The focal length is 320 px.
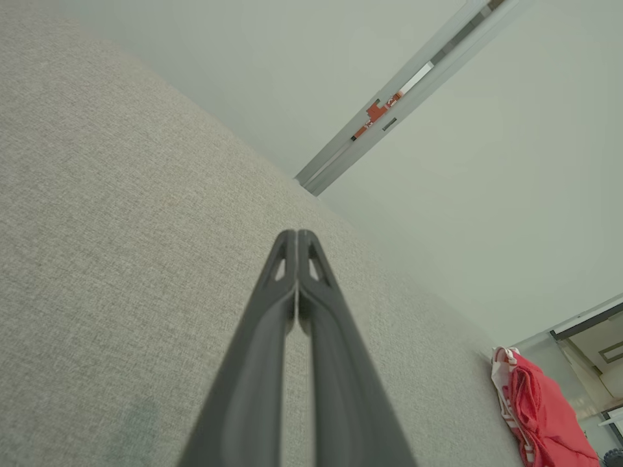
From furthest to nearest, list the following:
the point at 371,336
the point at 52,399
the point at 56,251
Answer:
the point at 371,336 > the point at 56,251 > the point at 52,399

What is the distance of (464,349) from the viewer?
0.497 m

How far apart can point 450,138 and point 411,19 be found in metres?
0.260

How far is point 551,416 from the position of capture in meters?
0.448

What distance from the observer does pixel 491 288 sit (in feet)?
3.298

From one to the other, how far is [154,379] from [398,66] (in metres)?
0.677

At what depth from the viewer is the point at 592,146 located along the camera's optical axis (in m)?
0.733

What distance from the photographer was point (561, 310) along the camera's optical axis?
1.064m

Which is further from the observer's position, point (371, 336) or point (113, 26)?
point (113, 26)

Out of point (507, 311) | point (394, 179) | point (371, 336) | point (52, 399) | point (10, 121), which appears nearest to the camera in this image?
point (52, 399)

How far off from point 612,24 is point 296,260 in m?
0.851

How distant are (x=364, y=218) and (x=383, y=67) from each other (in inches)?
14.28

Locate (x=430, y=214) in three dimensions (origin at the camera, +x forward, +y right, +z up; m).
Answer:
(0.839, 0.305, 0.050)

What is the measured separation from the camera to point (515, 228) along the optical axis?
2.843ft

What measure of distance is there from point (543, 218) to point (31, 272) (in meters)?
1.021

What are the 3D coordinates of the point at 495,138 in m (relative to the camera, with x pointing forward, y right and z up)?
(0.719, 0.406, 0.211)

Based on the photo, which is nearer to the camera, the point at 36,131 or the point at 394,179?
the point at 36,131

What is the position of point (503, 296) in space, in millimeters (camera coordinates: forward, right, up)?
(1026, 593, -195)

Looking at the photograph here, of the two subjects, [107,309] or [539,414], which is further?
[539,414]

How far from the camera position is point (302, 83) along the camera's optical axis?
652mm

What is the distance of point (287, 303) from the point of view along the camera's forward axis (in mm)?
77

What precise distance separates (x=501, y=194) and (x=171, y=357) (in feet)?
2.780

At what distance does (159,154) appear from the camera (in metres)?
0.267
